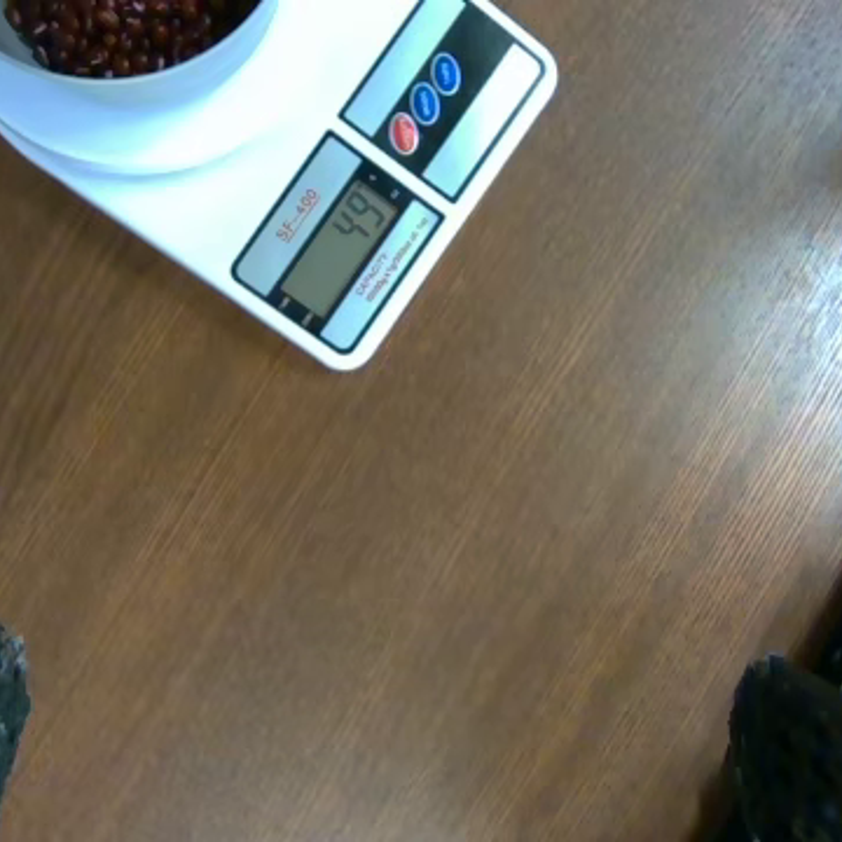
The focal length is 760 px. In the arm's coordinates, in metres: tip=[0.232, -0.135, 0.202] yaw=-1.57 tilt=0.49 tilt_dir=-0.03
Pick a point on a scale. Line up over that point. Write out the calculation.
Scale: at (300, 178)
Where the gripper would land: (379, 526)
Offset right in the image: about -0.033 m
Offset up in the image: about 0.133 m
Image right, in the arm's axes = (cos(yaw), sin(yaw)) = (cos(-1.57), sin(-1.57)) = (0.001, -1.000)
Image up, in the arm's axes = (-sin(yaw), cos(yaw)) = (1.000, 0.001)
Move = offset right * image right + offset up * image up = -0.033 * (0.001, -1.000) + 0.133 * (1.000, 0.001) = (0.133, 0.033) m
Target = tip + move = (0.232, -0.135) + (0.133, 0.033) = (0.365, -0.102) m
Distance to move = sqrt(0.133^2 + 0.033^2) = 0.137 m
Lined up before moving (within 0.02 m)? 0.137 >= 0.02, so no
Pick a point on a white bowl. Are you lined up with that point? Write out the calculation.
White bowl: at (195, 78)
Where the gripper would land: (379, 526)
Offset right in the image: about -0.062 m
Offset up in the image: about 0.148 m
Image right, in the arm's axes = (cos(yaw), sin(yaw)) = (cos(-1.57), sin(-1.57)) = (0.001, -1.000)
Image up, in the arm's axes = (-sin(yaw), cos(yaw)) = (1.000, 0.001)
Move = offset right * image right + offset up * image up = -0.062 * (0.001, -1.000) + 0.148 * (1.000, 0.001) = (0.148, 0.062) m
Target = tip + move = (0.232, -0.135) + (0.148, 0.062) = (0.380, -0.073) m
Distance to move = sqrt(0.148^2 + 0.062^2) = 0.160 m
Lined up (within 0.02 m)? 0.160 >= 0.02, so no
